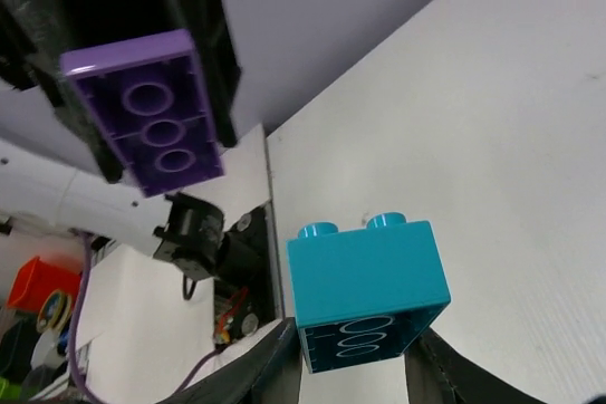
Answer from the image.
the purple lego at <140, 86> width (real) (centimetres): 3.1
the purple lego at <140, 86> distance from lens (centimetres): 11.6
